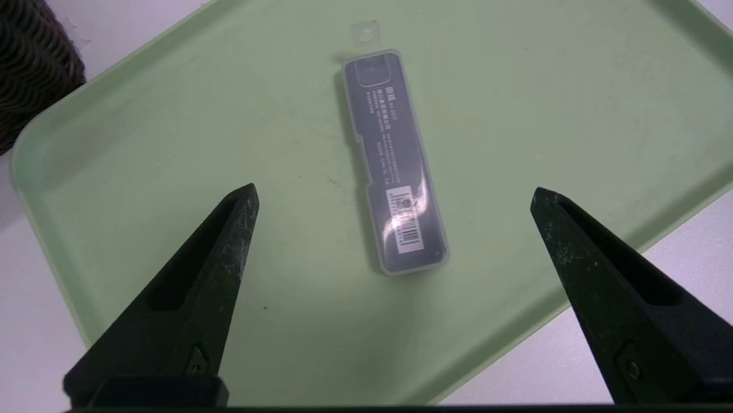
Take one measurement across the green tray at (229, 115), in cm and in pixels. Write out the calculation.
Actual size: about 38.4 cm
Edges: (23, 202), (710, 202)
Apparent size = 710 - 23 = 687 px
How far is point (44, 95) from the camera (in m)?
0.224
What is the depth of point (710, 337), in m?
0.069
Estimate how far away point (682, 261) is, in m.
0.188
